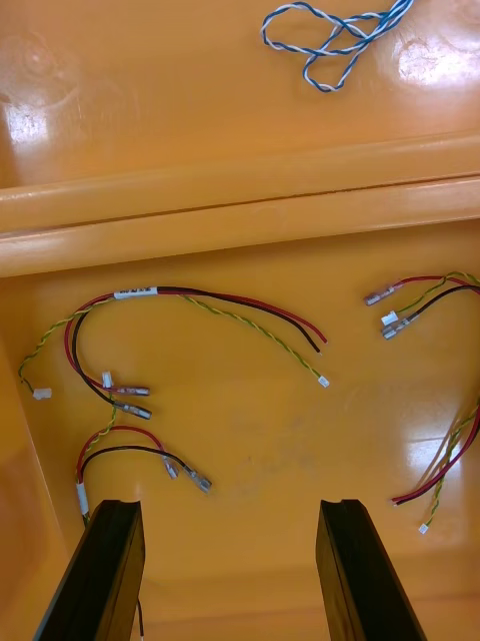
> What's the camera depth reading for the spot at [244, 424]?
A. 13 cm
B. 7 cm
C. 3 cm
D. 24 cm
D
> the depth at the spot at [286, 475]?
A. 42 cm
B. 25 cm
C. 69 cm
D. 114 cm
B
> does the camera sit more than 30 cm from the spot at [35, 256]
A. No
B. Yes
A
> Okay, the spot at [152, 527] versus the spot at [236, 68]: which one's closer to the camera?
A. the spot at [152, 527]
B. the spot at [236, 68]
B
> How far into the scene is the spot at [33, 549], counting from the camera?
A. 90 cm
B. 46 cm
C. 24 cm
C
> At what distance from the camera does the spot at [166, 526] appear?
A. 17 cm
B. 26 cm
B
